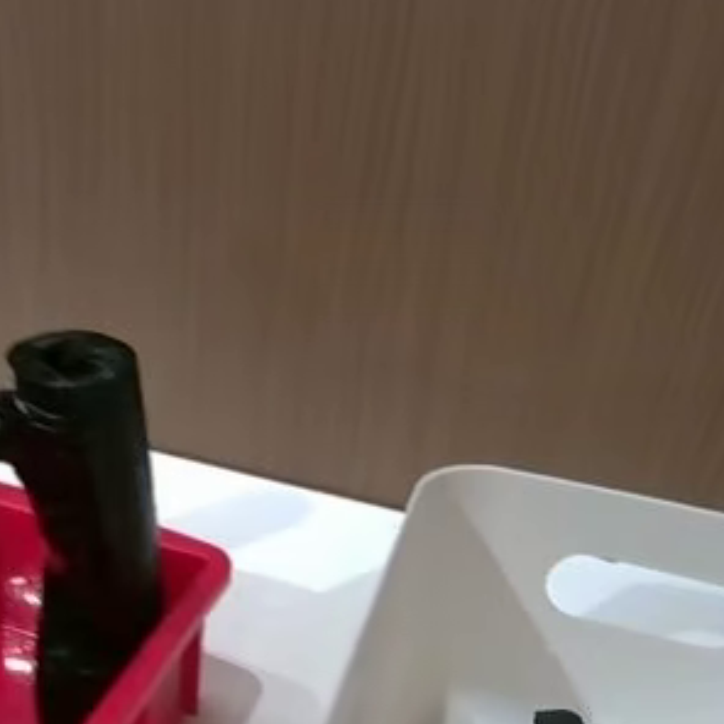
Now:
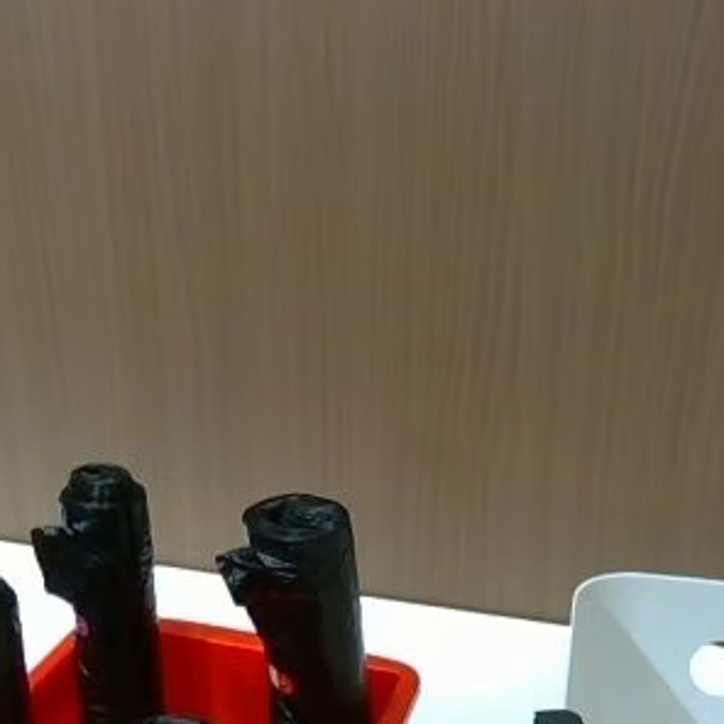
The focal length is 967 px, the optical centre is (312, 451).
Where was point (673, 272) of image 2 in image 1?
[598, 116]
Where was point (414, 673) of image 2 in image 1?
[225, 558]
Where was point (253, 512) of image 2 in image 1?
[23, 349]
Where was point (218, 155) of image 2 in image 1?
out of view
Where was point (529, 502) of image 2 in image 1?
[409, 375]
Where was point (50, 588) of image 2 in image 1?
out of view
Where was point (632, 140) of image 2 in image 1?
out of view
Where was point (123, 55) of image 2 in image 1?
out of view
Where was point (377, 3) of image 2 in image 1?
out of view
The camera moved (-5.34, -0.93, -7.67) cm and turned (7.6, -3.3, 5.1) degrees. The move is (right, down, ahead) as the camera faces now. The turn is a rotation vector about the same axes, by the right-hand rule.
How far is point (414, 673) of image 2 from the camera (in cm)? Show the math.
Match in image 1: (225, 558)
Lens distortion: small
Corrected for the turn = (225, 558) rotated by (-7.6, 3.3, -5.1) degrees = (295, 695)
Disparity in x = 295 - 414 = -119 px
Pixels from centre = 295 - 312 = -17 px
Depth = (focal length × move right - pixels from centre × move ahead) / disparity = (967 × (-5.34) - (-17) × (-7.67)) / (-119) = (-5163.78 - 130.39) / (-119) = -5294.17 / (-119) = 44.5 cm
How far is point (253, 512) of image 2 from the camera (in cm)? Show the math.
Match in image 1: (23, 349)
Lens distortion: small
Corrected for the turn = (23, 349) rotated by (-7.6, 3.3, -5.1) degrees = (82, 501)
Disparity in x = 82 - 253 = -171 px
Pixels from centre = 82 - 312 = -230 px
Depth = (focal length × move right - pixels from centre × move ahead) / disparity = (967 × (-5.34) - (-230) × (-7.67)) / (-171) = (-5163.78 - 1764.1) / (-171) = -6927.88 / (-171) = 40.5 cm
